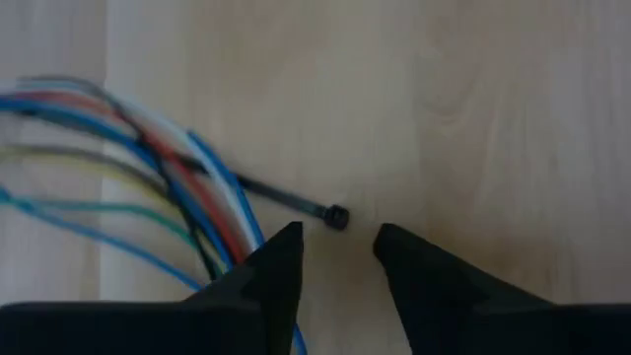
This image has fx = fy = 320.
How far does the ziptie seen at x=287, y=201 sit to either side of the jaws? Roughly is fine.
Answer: 21 mm to the left
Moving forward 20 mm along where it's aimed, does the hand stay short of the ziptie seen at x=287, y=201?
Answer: no
